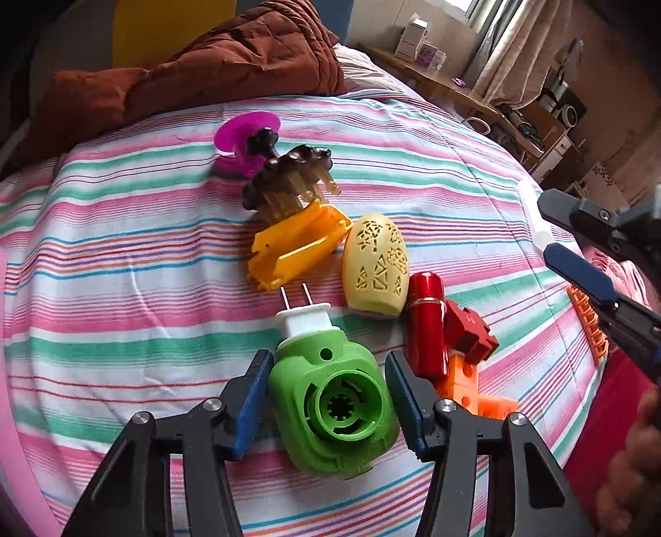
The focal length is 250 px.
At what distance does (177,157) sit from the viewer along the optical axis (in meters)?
0.175

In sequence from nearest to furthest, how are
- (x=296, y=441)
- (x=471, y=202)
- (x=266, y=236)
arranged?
(x=296, y=441), (x=266, y=236), (x=471, y=202)

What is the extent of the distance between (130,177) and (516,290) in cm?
37.5

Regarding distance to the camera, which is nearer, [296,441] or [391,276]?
[296,441]

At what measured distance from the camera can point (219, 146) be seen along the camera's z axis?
16.9 centimetres

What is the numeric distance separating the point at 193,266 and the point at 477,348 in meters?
0.173

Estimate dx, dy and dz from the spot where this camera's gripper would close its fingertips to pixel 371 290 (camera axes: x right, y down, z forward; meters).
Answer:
(0.024, -0.034, 0.005)

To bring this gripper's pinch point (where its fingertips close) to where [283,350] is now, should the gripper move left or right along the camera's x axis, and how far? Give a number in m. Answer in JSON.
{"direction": "left", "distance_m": 0.019}

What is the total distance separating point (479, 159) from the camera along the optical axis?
33.2 cm

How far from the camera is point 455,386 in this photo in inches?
4.75

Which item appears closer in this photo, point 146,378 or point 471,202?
point 146,378

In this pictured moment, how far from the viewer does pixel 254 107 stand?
236mm

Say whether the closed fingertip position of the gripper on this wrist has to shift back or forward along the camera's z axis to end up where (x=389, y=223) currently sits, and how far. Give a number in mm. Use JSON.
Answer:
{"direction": "forward", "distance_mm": 31}

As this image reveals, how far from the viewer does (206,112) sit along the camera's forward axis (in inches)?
8.47

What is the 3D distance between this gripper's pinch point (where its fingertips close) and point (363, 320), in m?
0.033

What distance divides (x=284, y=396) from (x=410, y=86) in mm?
922

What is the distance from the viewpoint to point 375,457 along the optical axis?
8.9 cm

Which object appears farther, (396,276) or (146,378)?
(396,276)

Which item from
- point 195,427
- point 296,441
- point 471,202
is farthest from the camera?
point 471,202

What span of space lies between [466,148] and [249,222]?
15.40 inches

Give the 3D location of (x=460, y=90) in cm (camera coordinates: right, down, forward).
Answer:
(49.8, -74.5, 63.1)

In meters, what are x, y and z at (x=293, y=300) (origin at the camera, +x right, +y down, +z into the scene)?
(-0.019, 0.007, 0.144)

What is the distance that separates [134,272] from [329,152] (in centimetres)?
14.1

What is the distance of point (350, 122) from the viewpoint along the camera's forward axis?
260 mm

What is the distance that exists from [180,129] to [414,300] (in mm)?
273

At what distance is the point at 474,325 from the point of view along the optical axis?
5.38 inches

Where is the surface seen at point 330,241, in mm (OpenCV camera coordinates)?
(2, -28, 149)
